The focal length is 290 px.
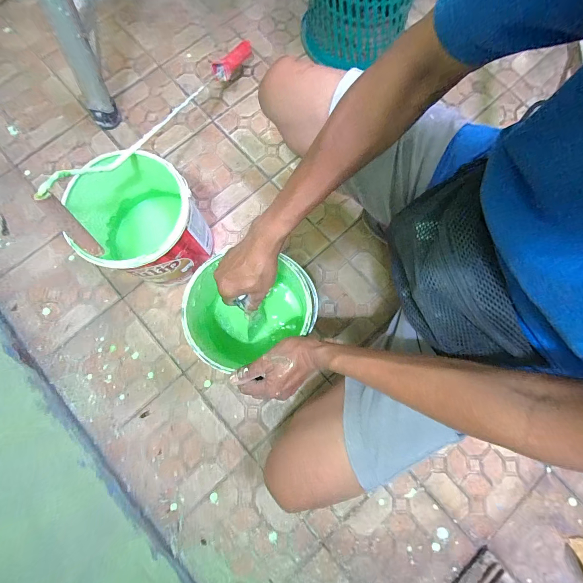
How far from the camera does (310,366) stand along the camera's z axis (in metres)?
0.364

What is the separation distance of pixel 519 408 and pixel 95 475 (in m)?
0.612

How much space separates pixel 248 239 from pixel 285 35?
0.692 metres

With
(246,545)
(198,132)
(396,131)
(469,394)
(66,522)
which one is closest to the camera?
(469,394)

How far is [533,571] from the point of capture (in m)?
0.517

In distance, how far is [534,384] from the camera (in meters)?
0.216

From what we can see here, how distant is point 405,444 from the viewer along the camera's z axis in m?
0.347

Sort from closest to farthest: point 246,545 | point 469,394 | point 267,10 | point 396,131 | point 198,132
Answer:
point 469,394
point 396,131
point 246,545
point 198,132
point 267,10

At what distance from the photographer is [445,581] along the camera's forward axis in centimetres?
50.9

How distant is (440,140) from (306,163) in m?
0.192

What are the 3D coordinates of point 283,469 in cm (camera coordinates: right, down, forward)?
(-1.1, 24.8, 40.3)

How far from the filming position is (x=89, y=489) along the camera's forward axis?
46.5 centimetres

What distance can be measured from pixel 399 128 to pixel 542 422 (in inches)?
10.90

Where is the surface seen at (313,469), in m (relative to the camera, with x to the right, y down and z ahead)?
(0.028, 0.233, 0.379)

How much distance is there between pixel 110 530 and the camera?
17.62 inches

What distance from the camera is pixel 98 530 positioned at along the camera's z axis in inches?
17.05

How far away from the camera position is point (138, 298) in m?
0.593

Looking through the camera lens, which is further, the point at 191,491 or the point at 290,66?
the point at 191,491

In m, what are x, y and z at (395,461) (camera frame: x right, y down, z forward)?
(0.128, 0.208, 0.354)

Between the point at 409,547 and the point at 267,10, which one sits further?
the point at 267,10

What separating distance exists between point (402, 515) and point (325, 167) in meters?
0.610

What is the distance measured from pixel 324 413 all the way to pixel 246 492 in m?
0.277

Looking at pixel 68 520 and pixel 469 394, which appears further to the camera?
pixel 68 520
